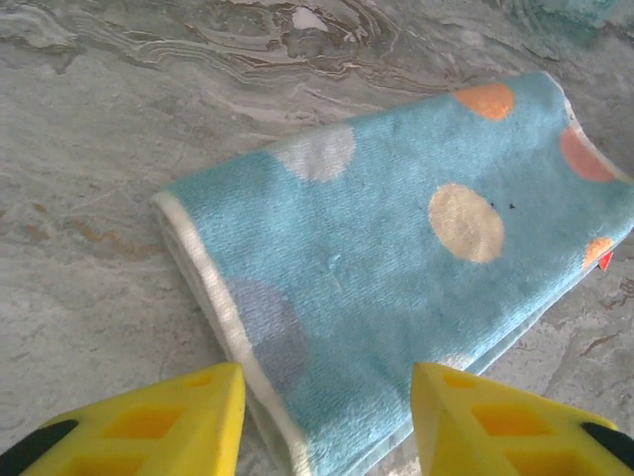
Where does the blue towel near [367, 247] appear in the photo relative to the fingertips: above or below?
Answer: The blue towel near [367, 247] appears above the fingertips in the photo.
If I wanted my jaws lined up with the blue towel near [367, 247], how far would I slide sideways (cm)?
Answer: 1.7 cm right, roughly.
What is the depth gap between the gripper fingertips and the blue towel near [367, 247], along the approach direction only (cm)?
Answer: Something like 7.9 cm.
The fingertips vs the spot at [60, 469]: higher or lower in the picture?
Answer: In the picture, the fingertips appear higher than the spot at [60, 469].
